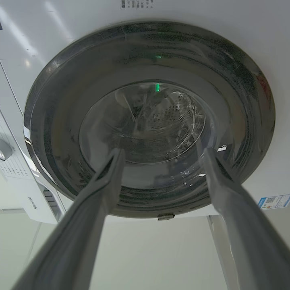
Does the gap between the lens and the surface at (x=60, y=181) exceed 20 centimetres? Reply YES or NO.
YES
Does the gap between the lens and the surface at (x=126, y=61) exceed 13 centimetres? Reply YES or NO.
YES
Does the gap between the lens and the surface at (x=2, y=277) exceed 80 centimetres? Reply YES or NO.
YES
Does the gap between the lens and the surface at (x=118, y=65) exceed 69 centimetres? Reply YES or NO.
NO
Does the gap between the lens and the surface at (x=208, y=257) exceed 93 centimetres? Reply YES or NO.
YES
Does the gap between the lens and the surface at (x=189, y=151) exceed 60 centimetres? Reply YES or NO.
NO
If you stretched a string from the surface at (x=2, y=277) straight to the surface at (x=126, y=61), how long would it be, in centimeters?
161.5 centimetres
